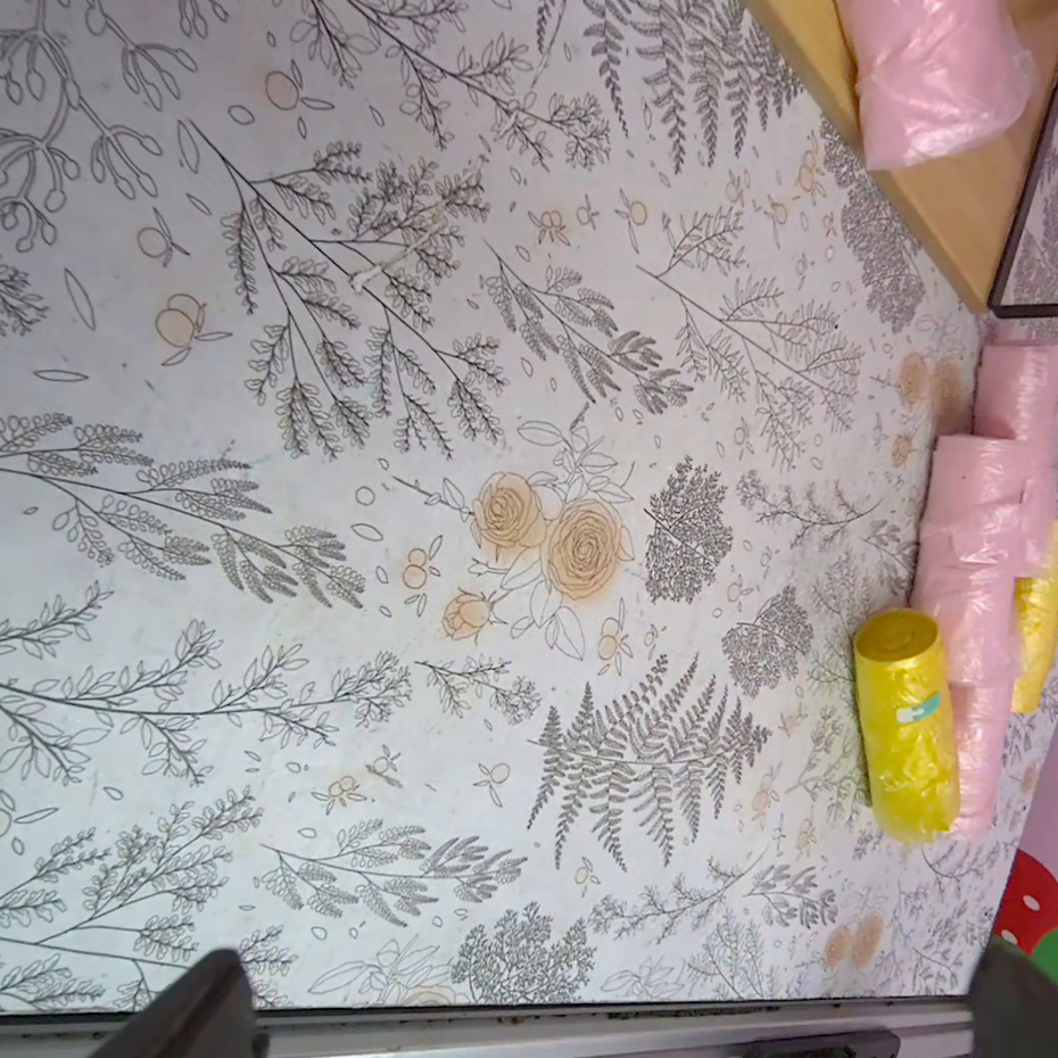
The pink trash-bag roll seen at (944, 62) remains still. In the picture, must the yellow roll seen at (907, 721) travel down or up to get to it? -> up
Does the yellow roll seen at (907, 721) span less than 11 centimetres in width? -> yes
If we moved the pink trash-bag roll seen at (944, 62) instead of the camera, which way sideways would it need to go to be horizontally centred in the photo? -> left
